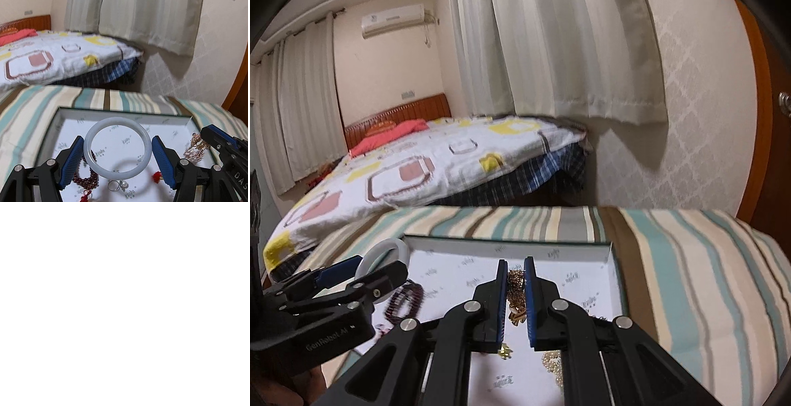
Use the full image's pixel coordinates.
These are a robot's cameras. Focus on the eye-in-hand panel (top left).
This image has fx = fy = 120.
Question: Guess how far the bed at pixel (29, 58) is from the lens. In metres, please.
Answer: 0.448

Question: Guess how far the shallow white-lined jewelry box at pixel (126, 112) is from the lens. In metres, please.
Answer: 0.261

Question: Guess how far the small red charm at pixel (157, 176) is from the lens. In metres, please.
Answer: 0.172

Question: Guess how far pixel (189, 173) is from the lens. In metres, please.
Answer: 0.060

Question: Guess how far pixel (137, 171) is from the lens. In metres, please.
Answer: 0.101

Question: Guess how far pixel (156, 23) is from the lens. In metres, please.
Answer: 0.705

